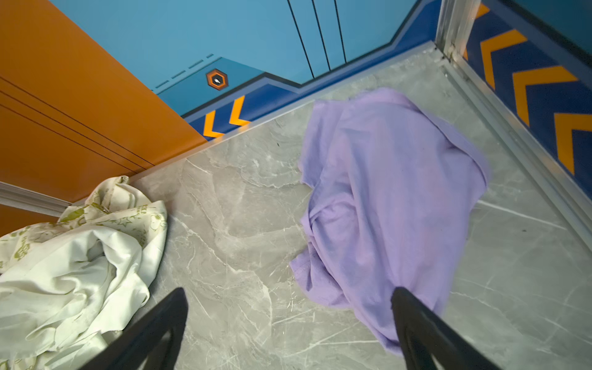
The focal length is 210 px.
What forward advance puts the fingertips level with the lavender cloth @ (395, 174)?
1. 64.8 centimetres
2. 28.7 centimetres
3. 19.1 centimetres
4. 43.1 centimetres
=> 3. 19.1 centimetres
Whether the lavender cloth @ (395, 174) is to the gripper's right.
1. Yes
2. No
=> 1. Yes
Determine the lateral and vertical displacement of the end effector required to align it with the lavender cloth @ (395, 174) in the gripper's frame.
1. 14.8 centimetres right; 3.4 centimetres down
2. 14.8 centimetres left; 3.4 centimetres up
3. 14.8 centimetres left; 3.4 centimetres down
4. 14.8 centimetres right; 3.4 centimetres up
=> 1. 14.8 centimetres right; 3.4 centimetres down
